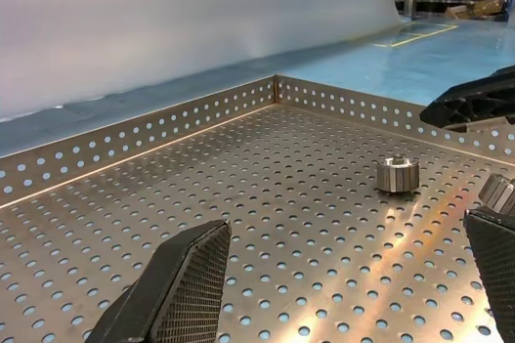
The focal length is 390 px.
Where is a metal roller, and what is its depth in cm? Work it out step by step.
Position in the image: (399, 171)
Endpoints: (377, 172), (418, 172)
Apparent size = 418 − 377 = 41 px
True size ≈ 3.3 cm
Depth = focal length × true size / apparent size = 390 × 3.3 / 41 = 31.4 cm
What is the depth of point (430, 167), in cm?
35.3
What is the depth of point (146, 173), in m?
0.337
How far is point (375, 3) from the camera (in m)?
1.008
